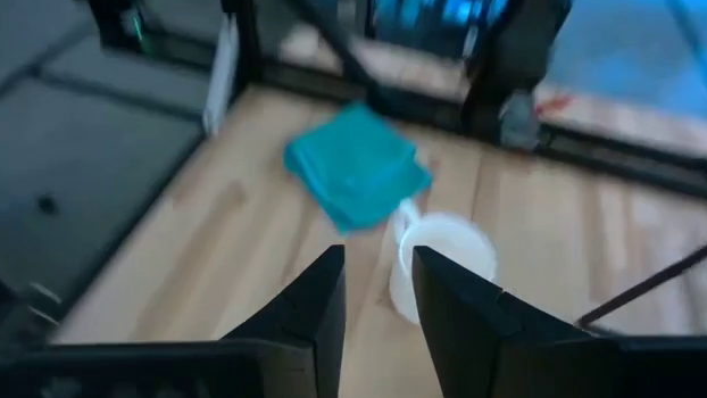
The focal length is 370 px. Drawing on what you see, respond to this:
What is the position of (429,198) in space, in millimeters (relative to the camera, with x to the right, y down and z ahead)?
(99, -1, 483)

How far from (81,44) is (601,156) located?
2.490 meters

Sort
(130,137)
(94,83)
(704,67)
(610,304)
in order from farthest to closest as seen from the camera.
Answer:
(704,67)
(94,83)
(130,137)
(610,304)

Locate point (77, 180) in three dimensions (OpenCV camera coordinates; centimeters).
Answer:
(-111.0, -7.5, 146.7)

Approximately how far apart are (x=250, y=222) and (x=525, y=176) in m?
0.377

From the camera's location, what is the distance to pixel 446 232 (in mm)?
353

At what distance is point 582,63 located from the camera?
92.62 inches

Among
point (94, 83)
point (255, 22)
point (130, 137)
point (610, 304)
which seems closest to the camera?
point (610, 304)

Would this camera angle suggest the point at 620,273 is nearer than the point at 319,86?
Yes

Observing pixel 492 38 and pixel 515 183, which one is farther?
pixel 515 183

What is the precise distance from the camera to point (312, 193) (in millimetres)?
475

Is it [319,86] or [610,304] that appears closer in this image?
[610,304]

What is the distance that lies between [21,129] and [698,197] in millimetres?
2255

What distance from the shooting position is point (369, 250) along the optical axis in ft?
1.417

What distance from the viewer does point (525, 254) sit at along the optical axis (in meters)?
0.441

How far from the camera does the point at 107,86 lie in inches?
71.03

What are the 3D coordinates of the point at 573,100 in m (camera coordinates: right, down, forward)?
(0.372, -0.166, 0.620)

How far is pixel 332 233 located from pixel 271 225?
7.4 cm

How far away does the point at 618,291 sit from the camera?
1.376 feet

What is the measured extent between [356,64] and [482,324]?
1.622 ft

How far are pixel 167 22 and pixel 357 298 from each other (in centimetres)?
58.0

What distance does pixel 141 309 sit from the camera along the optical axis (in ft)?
1.232

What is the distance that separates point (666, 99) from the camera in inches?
85.45
